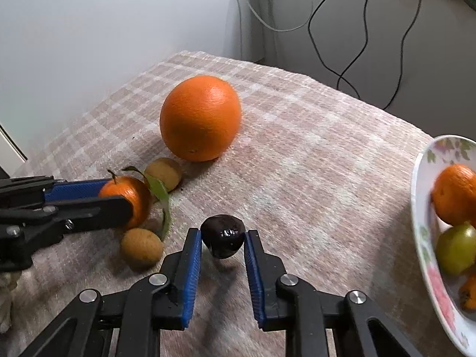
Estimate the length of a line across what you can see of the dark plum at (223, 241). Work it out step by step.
Real size: about 2.4 cm
Edges: (220, 214), (226, 257)
Size in pixels = sqrt((226 - 220)^2 + (257 - 214)^2) = 43 px
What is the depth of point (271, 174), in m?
0.169
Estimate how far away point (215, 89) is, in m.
0.161
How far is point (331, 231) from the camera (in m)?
0.131
